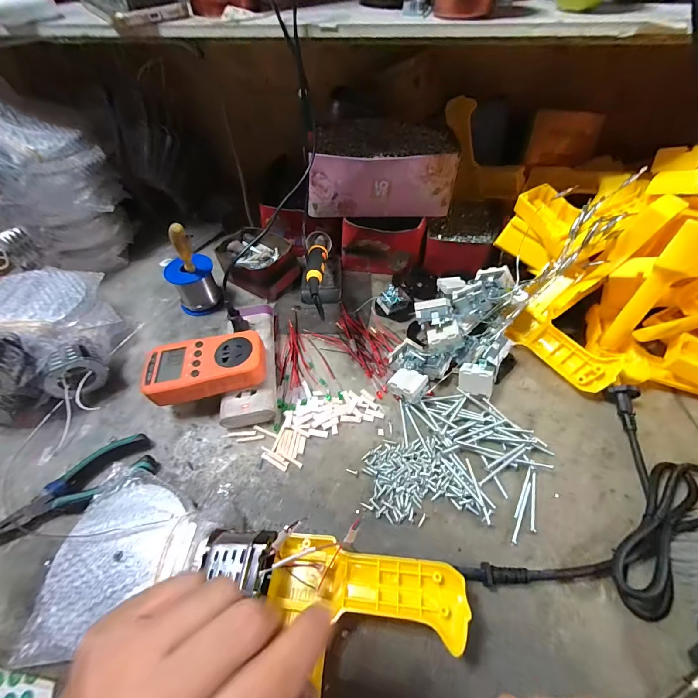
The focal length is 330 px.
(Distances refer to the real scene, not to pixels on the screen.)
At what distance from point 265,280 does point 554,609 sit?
479mm

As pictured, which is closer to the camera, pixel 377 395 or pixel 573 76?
pixel 377 395

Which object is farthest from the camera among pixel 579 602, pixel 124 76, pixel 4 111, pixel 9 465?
pixel 124 76

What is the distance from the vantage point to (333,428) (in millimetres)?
374

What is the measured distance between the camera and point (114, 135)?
0.568 metres

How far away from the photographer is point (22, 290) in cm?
40.6

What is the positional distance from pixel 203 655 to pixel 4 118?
658 millimetres

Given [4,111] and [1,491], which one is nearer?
[1,491]

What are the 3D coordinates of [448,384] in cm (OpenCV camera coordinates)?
(12.3, 4.3, 40.9)

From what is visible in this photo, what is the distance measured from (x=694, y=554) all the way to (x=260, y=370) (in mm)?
421

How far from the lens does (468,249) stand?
1.692ft

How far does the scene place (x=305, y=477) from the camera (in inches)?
13.50

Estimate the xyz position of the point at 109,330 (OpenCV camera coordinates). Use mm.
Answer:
(-323, -25, 450)

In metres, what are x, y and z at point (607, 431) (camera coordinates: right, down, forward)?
(0.284, 0.090, 0.365)

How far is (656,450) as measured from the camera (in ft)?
1.155

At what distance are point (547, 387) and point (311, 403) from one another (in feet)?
0.935

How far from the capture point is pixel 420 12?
0.324 metres

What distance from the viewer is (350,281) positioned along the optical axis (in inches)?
20.74

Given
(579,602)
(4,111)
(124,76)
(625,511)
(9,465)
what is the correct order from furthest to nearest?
1. (124,76)
2. (4,111)
3. (9,465)
4. (625,511)
5. (579,602)

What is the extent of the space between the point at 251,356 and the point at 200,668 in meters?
0.273

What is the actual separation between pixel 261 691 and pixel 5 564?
0.343 m

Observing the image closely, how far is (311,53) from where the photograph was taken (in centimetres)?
55.1
